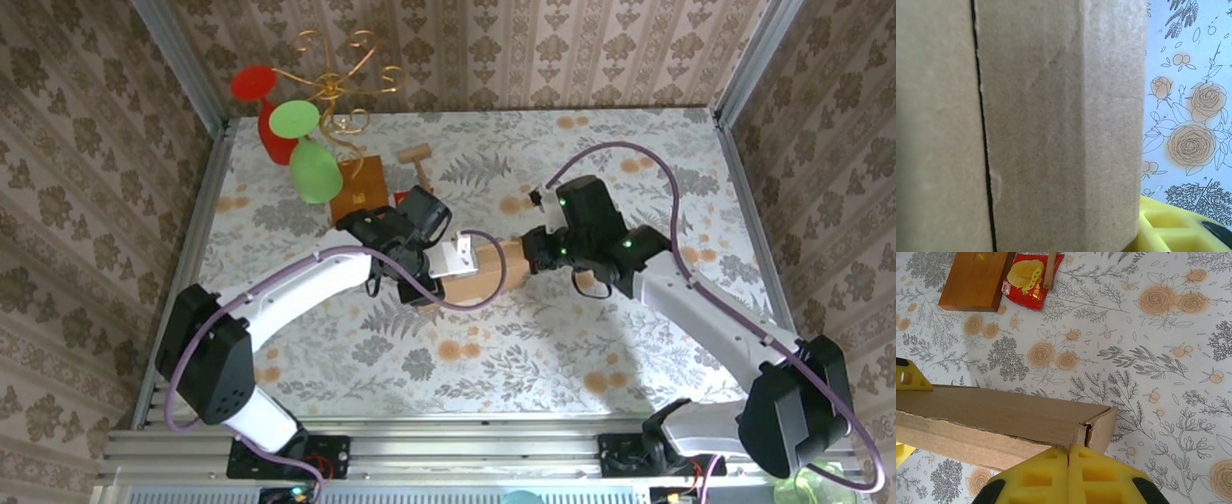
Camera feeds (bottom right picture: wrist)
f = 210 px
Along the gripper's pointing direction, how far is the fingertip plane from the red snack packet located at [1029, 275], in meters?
Approx. 0.283 meters

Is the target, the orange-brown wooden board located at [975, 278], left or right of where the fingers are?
Left

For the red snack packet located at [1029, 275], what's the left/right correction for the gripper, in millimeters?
54 millimeters to the left

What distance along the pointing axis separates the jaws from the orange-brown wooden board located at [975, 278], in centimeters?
Approx. 32.7 centimeters

